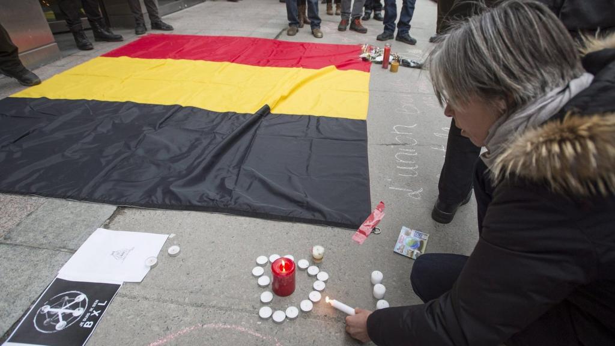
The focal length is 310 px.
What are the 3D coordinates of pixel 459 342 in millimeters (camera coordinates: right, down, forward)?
(325, 362, 671)

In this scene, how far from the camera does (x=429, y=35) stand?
5328 mm

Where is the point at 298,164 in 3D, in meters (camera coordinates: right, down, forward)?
(-0.06, -0.05, 2.04)

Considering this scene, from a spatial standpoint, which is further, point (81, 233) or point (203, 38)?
point (203, 38)

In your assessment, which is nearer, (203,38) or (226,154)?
(226,154)

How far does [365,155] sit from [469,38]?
4.85 ft

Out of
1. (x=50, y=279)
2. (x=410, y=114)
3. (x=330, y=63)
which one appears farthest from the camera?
(x=330, y=63)

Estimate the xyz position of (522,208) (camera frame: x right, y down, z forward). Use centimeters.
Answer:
(41, 7, 59)

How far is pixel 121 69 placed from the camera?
3.36m

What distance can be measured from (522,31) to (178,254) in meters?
1.48

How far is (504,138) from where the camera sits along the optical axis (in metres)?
0.69

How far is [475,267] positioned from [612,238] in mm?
228

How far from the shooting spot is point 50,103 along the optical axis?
263 cm

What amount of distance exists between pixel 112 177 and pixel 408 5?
4530 mm

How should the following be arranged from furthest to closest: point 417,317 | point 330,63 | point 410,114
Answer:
point 330,63, point 410,114, point 417,317

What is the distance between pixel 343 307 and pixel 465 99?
2.78 ft

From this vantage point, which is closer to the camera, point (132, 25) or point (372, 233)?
point (372, 233)

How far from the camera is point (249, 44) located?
4.30 metres

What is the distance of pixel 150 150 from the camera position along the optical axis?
213cm

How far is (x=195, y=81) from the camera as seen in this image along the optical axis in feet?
10.3

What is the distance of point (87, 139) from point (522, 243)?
2565 mm

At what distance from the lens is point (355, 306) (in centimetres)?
127

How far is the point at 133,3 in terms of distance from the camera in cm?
491
